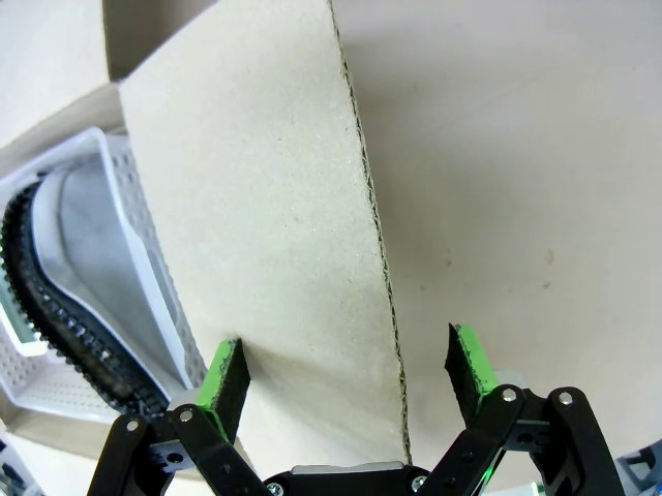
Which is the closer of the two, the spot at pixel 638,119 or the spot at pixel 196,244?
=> the spot at pixel 196,244
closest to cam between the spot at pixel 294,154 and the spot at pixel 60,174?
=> the spot at pixel 294,154
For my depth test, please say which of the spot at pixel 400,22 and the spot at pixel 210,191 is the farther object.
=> the spot at pixel 400,22
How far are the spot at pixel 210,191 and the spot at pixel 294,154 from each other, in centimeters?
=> 3.6 centimeters
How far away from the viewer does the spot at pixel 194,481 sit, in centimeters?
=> 21.7 centimeters
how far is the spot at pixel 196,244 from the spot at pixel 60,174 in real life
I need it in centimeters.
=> 21.8 centimeters
